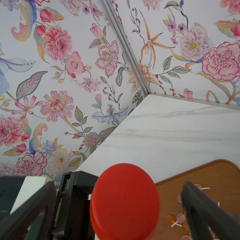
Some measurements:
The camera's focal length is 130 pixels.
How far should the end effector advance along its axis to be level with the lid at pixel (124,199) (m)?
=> 0.012 m
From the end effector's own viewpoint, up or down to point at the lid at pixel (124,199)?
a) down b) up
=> a
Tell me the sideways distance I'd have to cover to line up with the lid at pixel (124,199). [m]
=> right: 0.004 m
